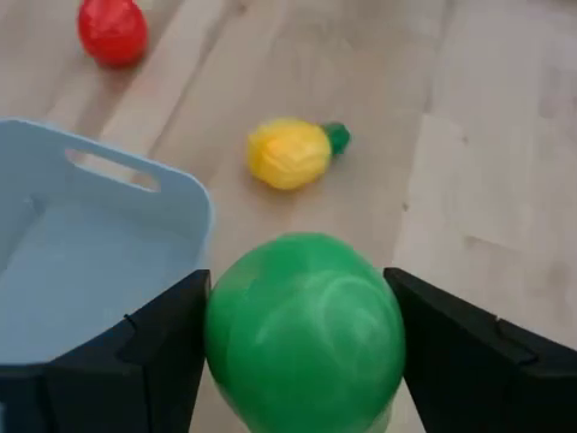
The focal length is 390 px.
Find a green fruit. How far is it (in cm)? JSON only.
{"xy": [302, 319], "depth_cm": 7.8}
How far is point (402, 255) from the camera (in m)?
0.271
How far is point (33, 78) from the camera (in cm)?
31.6
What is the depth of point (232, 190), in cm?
28.5
